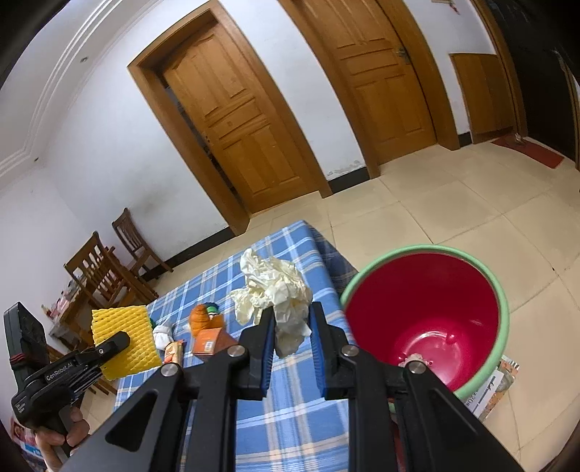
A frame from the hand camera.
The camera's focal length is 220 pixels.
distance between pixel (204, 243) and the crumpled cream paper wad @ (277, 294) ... 7.5 ft.
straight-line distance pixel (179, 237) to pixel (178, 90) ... 5.1 ft.
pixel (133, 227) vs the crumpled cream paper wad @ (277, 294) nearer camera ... The crumpled cream paper wad @ (277, 294).
